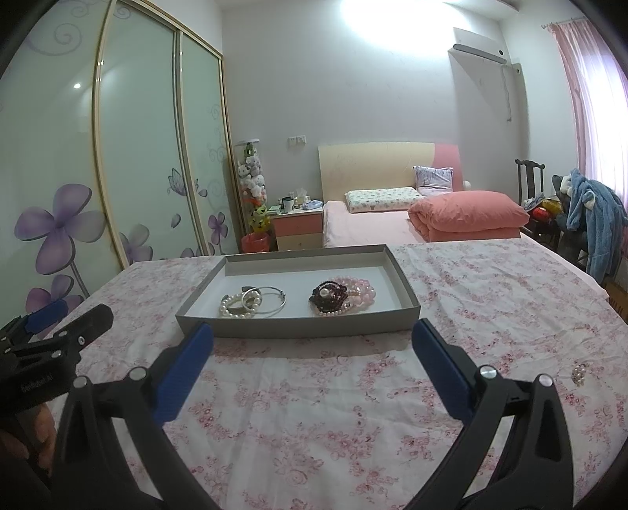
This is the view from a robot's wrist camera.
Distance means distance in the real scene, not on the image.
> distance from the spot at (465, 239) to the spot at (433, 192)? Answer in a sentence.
The 3D distance between the spot at (465, 239) and the spot at (433, 192) comes to 1.01m.
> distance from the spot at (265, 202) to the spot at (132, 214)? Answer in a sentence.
The 3D distance between the spot at (265, 202) and the spot at (132, 214) comes to 1.44m.
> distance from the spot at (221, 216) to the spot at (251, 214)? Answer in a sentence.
The 3D distance between the spot at (221, 216) and the spot at (251, 214) comes to 0.35m.
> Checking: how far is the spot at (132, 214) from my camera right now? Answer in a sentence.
The spot at (132, 214) lies at roughly 0.99m from the camera.
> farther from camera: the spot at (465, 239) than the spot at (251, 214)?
No
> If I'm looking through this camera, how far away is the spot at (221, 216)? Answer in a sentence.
Relative to the camera, the spot at (221, 216) sits at a depth of 2.06m.
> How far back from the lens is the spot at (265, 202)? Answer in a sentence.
In this image, the depth of the spot at (265, 202) is roughly 2.32m.
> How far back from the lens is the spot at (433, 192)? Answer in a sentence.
From the lens, the spot at (433, 192) is about 1.99m away.
